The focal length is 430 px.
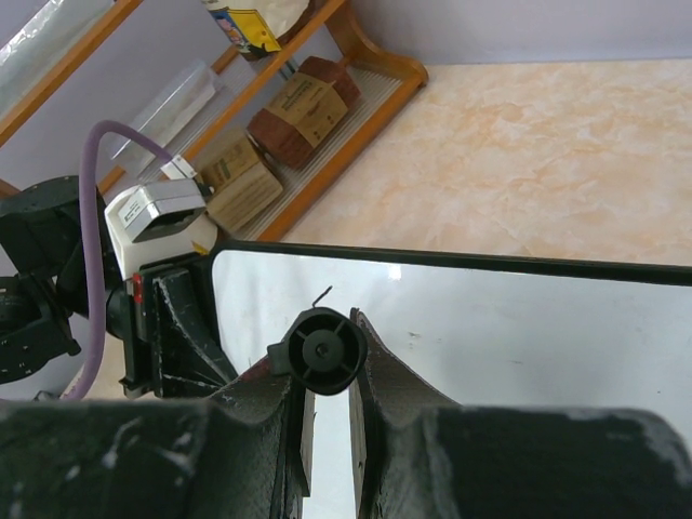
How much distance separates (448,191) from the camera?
0.481 meters

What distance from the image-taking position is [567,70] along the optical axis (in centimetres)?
48.1

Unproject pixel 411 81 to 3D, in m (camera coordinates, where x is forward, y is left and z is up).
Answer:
(0.576, -0.089, 0.248)

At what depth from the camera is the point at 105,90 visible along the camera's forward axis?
63.0cm

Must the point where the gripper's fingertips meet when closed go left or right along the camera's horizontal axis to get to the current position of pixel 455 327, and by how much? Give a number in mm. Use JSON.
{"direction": "right", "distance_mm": 54}

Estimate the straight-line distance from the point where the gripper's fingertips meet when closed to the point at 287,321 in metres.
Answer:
0.116

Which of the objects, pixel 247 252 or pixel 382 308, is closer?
pixel 382 308

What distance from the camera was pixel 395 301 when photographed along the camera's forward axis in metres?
0.211

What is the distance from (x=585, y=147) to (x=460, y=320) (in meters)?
0.329

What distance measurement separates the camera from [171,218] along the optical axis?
0.284 metres

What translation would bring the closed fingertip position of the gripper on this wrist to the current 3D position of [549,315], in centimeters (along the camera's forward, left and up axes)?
(1.9, -8.5, -0.1)

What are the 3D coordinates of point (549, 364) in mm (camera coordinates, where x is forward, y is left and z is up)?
(172, -83, -42)

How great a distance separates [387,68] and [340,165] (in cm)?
17.2

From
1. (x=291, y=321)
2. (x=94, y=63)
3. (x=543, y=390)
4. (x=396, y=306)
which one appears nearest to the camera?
(x=543, y=390)

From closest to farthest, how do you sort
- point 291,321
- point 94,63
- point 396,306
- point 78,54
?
point 396,306 → point 291,321 → point 78,54 → point 94,63

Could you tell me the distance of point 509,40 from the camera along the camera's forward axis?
1.732 ft

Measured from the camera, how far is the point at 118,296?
1.002 ft

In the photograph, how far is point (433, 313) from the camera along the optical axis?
20.0 cm

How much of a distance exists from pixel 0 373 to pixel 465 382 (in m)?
0.328

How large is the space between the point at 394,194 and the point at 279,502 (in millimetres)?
477

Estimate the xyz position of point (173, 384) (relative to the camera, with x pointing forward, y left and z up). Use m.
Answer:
(0.299, 0.122, -0.086)

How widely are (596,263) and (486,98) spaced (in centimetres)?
42.7

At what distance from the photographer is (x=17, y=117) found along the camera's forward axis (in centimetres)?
41.8

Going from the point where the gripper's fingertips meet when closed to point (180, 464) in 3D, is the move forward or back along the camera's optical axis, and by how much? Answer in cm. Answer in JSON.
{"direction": "back", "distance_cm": 11.7}

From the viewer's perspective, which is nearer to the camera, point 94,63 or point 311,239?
point 311,239

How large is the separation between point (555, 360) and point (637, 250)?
24.4 cm

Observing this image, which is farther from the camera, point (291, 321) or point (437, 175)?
point (437, 175)
